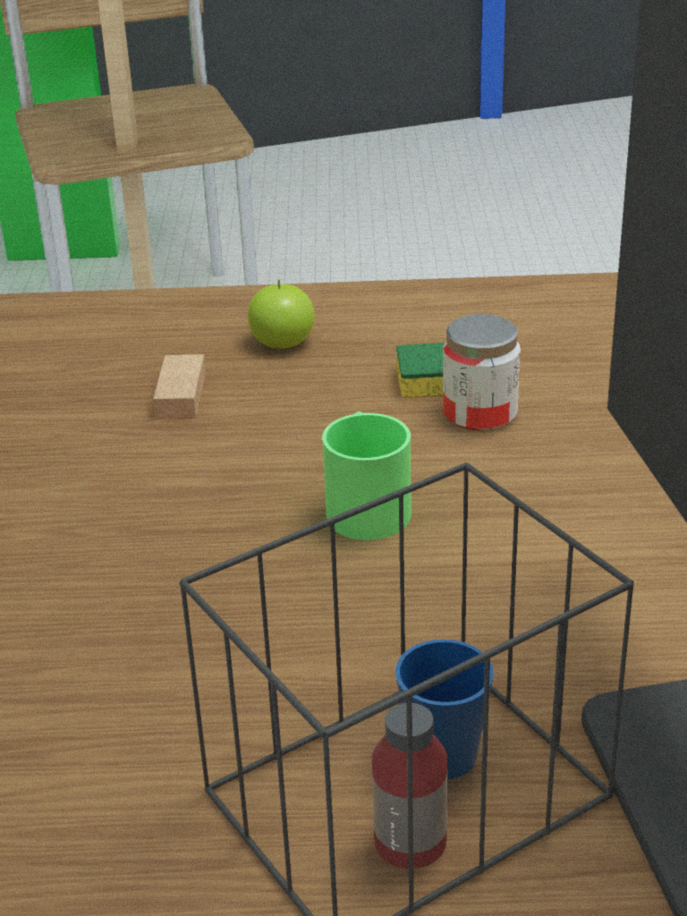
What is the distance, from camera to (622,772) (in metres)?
0.96

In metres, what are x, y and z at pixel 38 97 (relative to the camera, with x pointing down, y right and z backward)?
(-0.830, -0.701, -3.226)

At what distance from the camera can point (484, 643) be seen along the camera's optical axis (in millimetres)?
1098

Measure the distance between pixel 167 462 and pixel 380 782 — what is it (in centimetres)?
52.6

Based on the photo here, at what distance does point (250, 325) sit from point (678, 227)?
25.67 inches

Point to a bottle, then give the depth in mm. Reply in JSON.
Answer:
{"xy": [396, 791], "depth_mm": 877}

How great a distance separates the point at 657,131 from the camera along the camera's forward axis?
36.95 inches

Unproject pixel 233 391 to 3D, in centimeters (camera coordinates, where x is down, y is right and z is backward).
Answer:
(-6.8, -11.4, -144.1)

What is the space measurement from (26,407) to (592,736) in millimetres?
706

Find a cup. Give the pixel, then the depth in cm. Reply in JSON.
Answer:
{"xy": [454, 716], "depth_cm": 93.6}

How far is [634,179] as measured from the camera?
99.1cm

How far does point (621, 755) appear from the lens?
3.210 ft

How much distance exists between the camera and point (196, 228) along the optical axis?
11.750 ft

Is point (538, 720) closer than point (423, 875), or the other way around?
point (423, 875)

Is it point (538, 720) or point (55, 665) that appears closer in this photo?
point (538, 720)

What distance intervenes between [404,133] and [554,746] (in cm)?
341.3

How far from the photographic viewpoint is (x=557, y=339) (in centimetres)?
151.1

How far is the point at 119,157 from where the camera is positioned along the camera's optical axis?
107.91 inches

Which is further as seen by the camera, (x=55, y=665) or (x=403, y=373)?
(x=403, y=373)
